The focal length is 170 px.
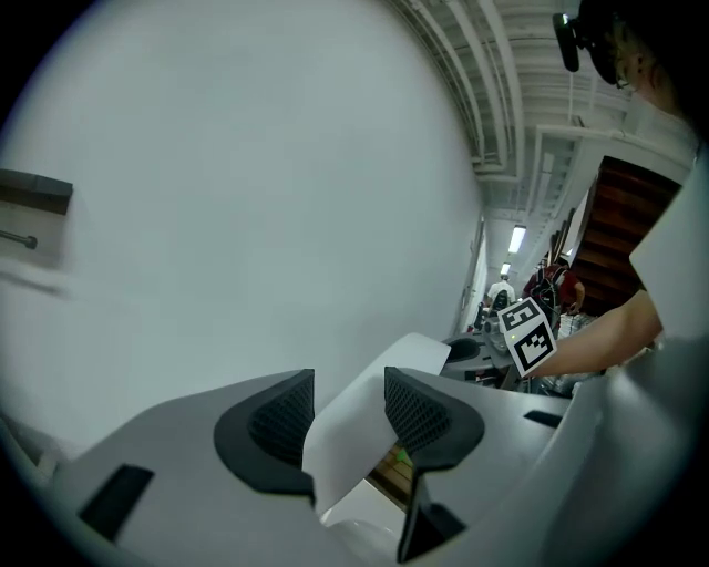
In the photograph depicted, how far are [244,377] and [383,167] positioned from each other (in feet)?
2.329

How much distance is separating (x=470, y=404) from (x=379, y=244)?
0.523 m

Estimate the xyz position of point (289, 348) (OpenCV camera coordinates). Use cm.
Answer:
(-16.0, 16.3, 39.3)

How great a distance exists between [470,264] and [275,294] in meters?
2.236

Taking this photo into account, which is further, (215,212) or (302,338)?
(302,338)

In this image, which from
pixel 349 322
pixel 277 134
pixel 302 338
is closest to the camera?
pixel 277 134

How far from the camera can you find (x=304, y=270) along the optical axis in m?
0.378

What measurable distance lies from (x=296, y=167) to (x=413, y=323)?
0.908 metres

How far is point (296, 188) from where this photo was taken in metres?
0.318

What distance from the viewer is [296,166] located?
0.994 ft

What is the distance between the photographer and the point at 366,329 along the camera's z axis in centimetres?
59.6

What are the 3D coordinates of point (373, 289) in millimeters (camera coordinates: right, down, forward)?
(72, 20, 576)

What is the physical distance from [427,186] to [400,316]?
0.634 metres

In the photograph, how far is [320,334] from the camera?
0.454 m

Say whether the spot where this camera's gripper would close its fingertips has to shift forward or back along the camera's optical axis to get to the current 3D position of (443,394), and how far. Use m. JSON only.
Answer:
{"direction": "back", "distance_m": 0.045}

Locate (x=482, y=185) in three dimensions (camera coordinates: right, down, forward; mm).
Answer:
(1700, -1298, 1694)

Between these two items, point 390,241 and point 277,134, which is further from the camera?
point 390,241

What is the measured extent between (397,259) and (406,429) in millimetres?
604

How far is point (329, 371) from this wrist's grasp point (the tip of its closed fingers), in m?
0.475

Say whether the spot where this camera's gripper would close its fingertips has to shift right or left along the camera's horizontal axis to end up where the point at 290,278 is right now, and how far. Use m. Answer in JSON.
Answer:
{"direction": "left", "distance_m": 0.147}

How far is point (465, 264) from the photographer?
1.648 meters

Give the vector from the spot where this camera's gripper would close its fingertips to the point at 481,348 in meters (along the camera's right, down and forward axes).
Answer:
(0.190, 0.047, 0.103)

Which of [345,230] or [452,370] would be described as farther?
[345,230]

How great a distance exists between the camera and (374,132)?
416mm

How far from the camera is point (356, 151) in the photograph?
0.391 m

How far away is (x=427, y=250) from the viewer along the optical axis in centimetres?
81.7

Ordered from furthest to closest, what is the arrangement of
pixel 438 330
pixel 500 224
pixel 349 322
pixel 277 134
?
1. pixel 500 224
2. pixel 438 330
3. pixel 349 322
4. pixel 277 134
